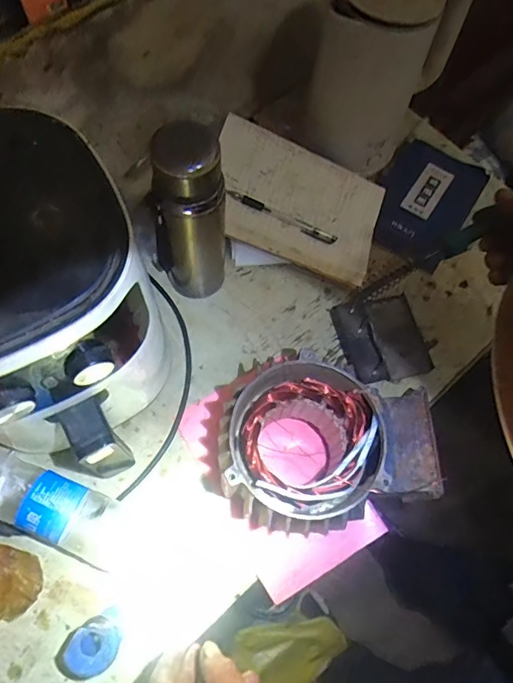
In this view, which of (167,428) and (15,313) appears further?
(167,428)

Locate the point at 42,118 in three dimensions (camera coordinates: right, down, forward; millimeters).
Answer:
(-174, -182, 393)

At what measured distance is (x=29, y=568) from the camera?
48.6 centimetres

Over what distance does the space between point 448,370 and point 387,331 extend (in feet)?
0.302

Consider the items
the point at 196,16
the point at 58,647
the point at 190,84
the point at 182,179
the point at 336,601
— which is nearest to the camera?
the point at 182,179

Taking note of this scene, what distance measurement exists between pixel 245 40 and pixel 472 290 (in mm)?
453

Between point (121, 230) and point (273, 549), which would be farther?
point (273, 549)

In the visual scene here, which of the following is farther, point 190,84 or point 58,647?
point 190,84

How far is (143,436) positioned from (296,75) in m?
0.581

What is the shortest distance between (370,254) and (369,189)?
0.104 metres

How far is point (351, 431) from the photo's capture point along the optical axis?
1.527 ft

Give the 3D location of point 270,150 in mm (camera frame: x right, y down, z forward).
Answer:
(19, -263, 664)

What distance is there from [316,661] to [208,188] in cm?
88.0

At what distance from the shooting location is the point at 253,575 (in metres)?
0.521

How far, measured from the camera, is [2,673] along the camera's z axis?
1.564 ft

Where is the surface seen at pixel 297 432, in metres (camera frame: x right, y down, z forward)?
(0.049, 0.109, 0.579)

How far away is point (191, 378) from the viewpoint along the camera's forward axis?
603 millimetres

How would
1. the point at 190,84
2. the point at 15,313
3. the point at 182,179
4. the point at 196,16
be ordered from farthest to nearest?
the point at 190,84 > the point at 196,16 > the point at 182,179 > the point at 15,313

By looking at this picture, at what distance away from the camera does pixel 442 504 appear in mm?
1185

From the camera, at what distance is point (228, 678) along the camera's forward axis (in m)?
0.372

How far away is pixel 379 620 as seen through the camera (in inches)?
44.76

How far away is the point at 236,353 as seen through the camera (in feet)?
2.036

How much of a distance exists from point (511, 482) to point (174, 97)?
1.108m
